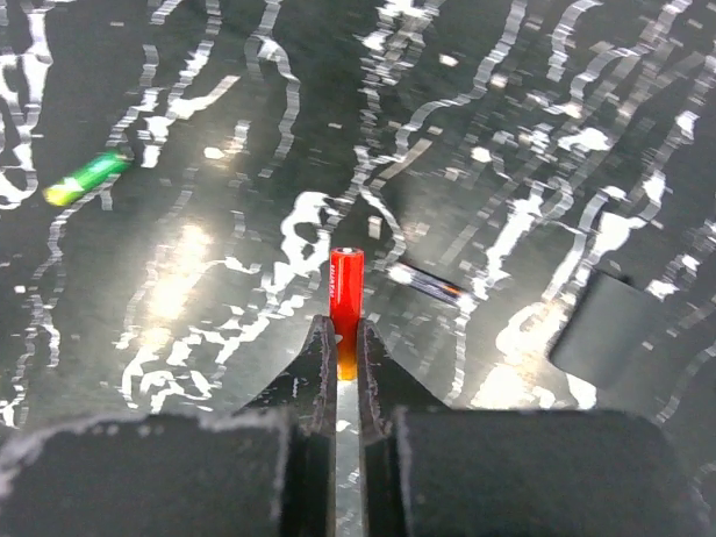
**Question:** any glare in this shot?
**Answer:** Yes, there are bright reflections of light on the shiny dark surface.

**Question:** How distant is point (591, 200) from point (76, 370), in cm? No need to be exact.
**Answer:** Roughly 30 cm.

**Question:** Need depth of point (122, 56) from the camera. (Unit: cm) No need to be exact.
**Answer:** Roughly 23 cm.

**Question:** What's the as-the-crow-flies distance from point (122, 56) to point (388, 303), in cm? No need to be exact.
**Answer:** Roughly 18 cm.

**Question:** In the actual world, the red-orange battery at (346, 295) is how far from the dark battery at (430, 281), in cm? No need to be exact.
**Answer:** Roughly 10 cm.

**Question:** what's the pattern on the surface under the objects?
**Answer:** It's dark with irregular white and grey marble-like veins and flecks.

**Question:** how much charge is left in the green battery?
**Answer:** Can't tell, the photo doesn't show its charge level.

